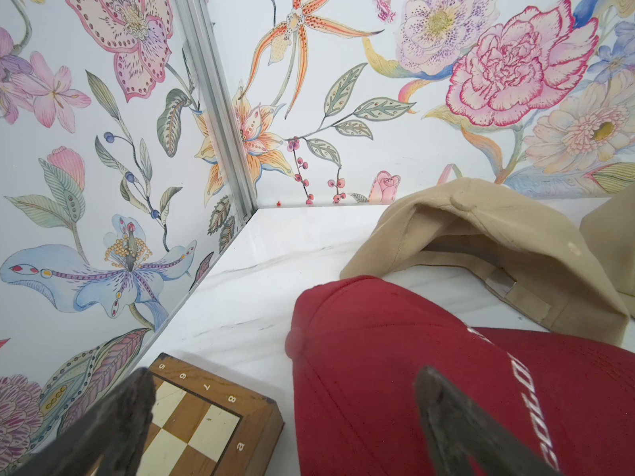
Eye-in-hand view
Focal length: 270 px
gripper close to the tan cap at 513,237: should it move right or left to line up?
right
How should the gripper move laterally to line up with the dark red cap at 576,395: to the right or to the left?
right
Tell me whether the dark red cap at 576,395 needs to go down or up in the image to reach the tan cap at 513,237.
up
